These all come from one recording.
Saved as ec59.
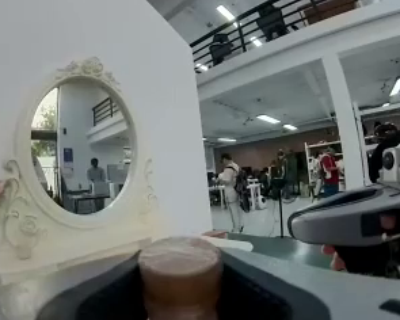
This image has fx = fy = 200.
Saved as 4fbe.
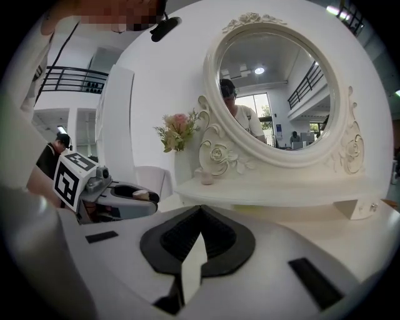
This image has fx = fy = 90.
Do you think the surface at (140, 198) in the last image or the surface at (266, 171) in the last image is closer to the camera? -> the surface at (140, 198) in the last image
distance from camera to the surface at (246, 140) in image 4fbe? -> 0.9 ft
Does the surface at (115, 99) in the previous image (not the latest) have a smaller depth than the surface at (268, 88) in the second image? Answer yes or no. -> no
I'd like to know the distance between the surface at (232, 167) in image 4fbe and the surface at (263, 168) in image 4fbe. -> 0.3 ft
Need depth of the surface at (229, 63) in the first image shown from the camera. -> 11.1 ft
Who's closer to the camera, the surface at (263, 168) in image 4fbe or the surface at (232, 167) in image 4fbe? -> the surface at (263, 168) in image 4fbe
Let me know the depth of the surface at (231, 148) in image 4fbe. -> 1.0 ft
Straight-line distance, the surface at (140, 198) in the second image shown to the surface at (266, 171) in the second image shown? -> 1.1 ft
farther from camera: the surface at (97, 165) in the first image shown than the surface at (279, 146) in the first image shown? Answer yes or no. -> no
